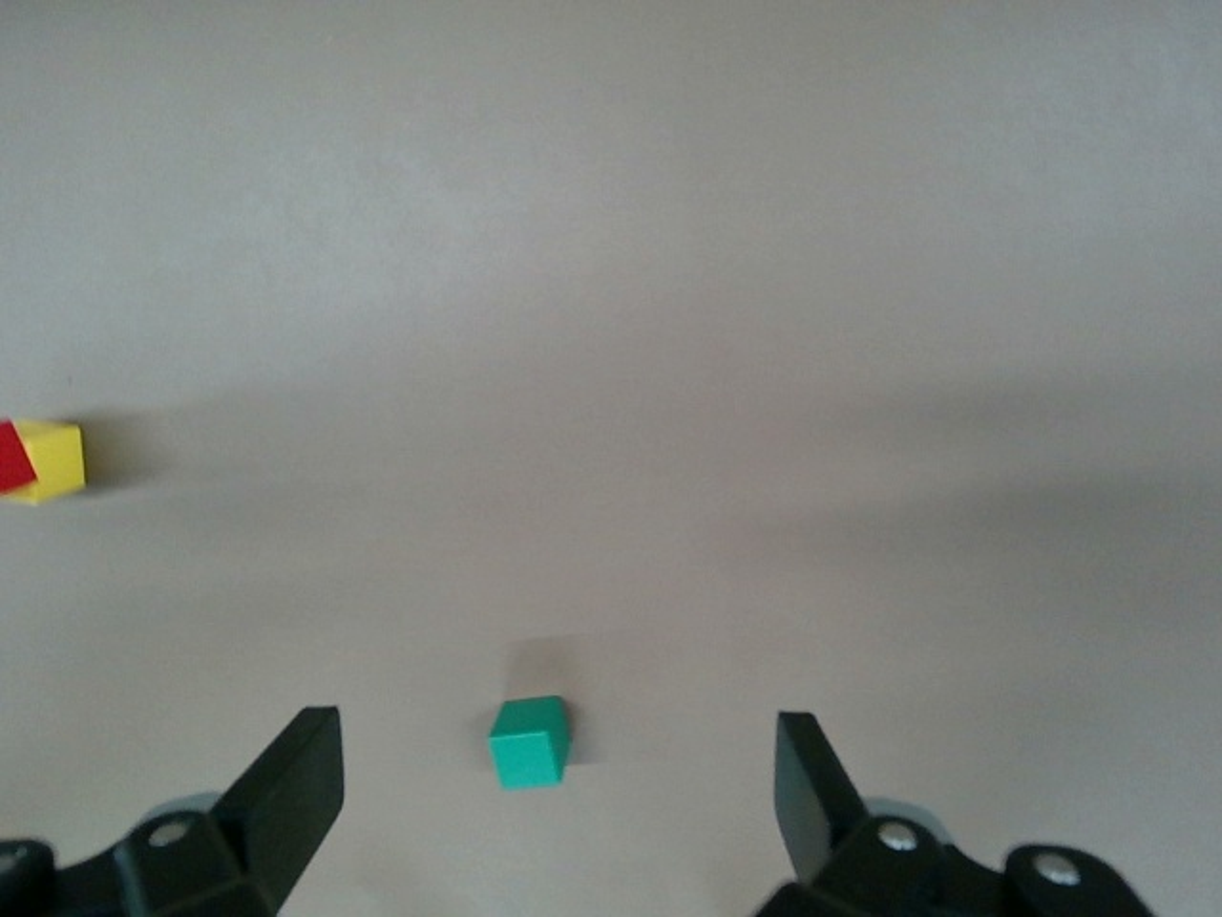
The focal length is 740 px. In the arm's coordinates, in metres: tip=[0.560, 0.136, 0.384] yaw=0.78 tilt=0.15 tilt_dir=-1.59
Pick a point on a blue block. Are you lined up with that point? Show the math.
Blue block: at (527, 740)
Where the gripper would land: (653, 426)
Error right in the picture ≈ -0.093 m
Error up in the picture ≈ -0.235 m
Picture right, in the arm's axes = (cos(yaw), sin(yaw)) = (cos(0.78), sin(0.78)) = (0.711, 0.703)
Picture up, in the arm's axes = (-sin(yaw), cos(yaw)) = (-0.703, 0.711)
Move = error right × picture right + error up × picture up = -0.093 × (0.711, 0.703) + (-0.235) × (-0.703, 0.711) = (0.099, -0.232) m
New position = tip + move = (0.560, 0.136) + (0.099, -0.232) = (0.659, -0.096) m
Distance to move = √(0.099² + (-0.232)²) = 0.252 m
Lined up (within 0.02 m)? 0.252 ≥ 0.02, so no
